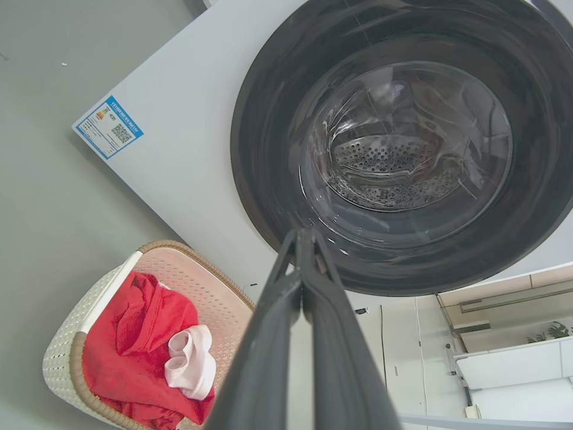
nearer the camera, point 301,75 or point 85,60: Point 301,75
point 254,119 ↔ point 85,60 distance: 0.445 m
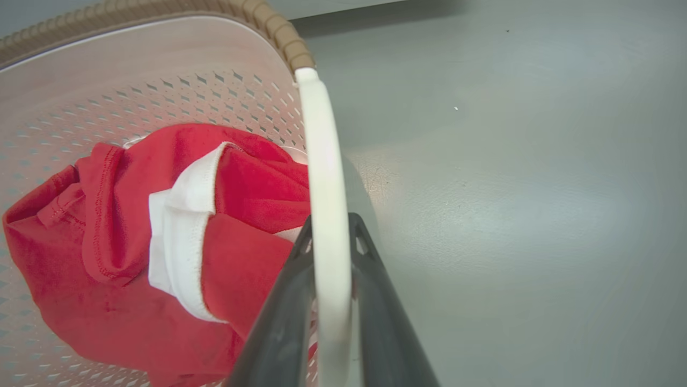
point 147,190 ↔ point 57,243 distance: 0.077 m
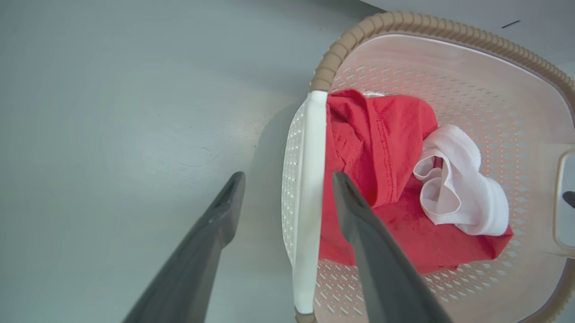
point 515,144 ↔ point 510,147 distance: 0.007 m
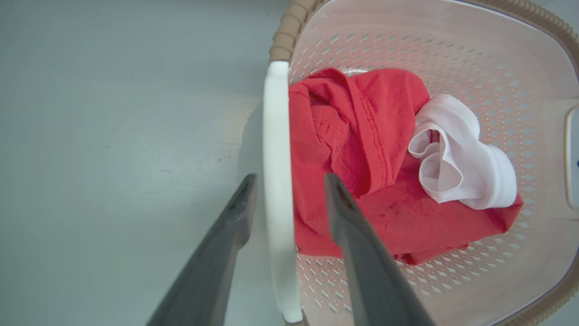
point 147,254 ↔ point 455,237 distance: 0.302 m
